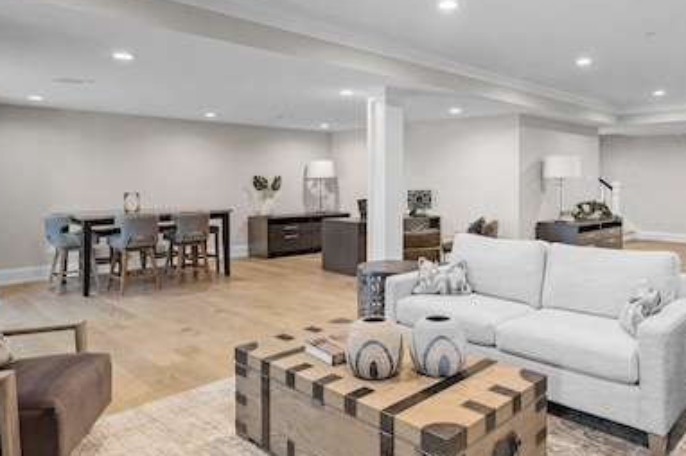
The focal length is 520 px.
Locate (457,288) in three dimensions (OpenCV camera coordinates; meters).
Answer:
(0.79, 0.40, 3.54)

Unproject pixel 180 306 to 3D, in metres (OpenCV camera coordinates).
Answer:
(-1.64, 0.78, 5.54)

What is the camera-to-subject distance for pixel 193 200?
886 centimetres

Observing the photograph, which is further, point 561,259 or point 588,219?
point 588,219

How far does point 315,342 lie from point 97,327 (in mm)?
3032

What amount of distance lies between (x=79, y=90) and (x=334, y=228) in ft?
11.7

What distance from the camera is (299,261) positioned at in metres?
8.48

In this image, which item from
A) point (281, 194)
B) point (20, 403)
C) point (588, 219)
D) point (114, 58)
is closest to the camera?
point (20, 403)

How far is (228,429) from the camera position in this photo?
282 cm

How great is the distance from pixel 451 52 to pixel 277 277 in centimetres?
376

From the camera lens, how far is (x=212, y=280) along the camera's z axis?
6.91m

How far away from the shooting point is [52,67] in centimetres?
462

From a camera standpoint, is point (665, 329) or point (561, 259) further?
point (561, 259)

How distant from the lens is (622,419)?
2.45 metres

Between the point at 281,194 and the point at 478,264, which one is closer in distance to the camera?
the point at 478,264

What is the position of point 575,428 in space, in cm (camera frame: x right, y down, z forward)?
(121, 102, 267)

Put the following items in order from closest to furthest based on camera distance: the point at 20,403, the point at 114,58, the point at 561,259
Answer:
the point at 20,403 → the point at 561,259 → the point at 114,58

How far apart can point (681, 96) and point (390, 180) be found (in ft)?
16.7

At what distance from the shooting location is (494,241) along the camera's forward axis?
3.67 meters

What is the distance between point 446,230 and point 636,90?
3.50 m

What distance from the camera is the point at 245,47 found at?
3.69 m

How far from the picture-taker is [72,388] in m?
2.35

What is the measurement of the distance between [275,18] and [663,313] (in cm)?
312
